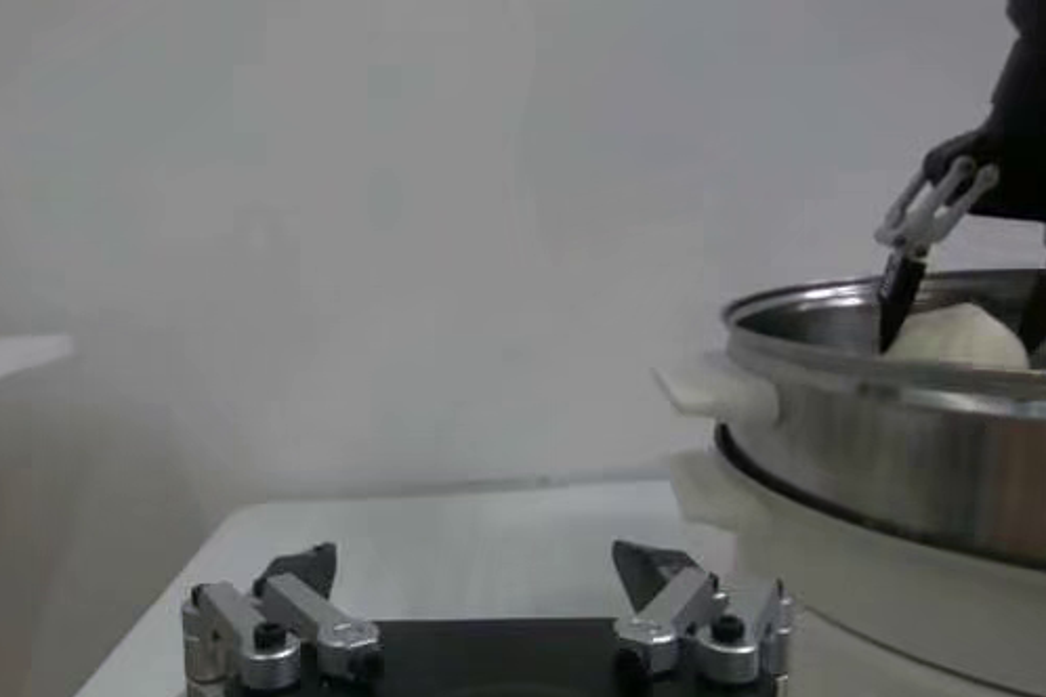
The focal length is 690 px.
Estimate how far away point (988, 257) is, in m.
0.652
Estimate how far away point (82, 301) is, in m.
0.737
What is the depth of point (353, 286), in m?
0.708
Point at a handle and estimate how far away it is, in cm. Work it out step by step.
Pixel: (713, 389)
Edge pixels: (660, 388), (773, 388)
Apparent span = 773 - 660 = 113 px
Physical span ≈ 5.3 cm
Depth = focal length * physical span / apparent span = 690 * 5.3 / 113 = 32.4 cm
